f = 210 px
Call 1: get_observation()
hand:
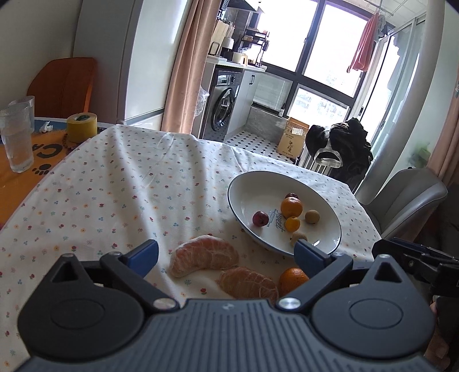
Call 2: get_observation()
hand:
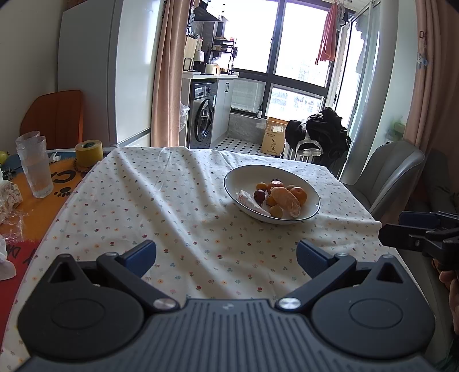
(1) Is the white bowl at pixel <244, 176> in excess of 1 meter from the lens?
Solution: no
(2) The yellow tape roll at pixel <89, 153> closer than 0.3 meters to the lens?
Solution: no
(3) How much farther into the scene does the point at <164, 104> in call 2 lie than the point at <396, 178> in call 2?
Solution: 0.44 meters
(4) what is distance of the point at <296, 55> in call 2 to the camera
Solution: 2.29 meters
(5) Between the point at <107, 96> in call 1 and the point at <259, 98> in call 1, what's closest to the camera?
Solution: the point at <107, 96> in call 1
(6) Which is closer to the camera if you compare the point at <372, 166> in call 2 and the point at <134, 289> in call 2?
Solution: the point at <134, 289> in call 2
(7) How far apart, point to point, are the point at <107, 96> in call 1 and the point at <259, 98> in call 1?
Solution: 2.32 meters
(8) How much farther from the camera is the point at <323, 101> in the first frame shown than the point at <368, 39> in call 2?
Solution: 1.39 meters
